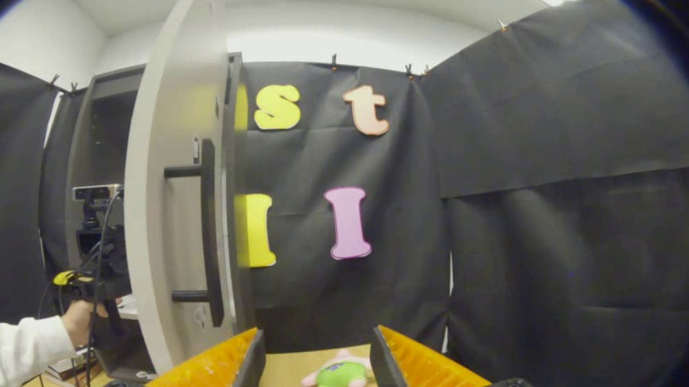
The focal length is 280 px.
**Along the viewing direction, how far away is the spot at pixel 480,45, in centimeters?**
The spot at pixel 480,45 sits about 81.8 centimeters away.

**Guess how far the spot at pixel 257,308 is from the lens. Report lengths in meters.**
I'd estimate 0.925 meters.

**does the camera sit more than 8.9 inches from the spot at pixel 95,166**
Yep

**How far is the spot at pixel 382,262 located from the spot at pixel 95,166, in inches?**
It comes to 41.5 inches.

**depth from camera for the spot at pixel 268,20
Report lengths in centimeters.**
Around 129.1 centimeters.

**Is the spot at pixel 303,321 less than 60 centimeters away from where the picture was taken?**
Nope

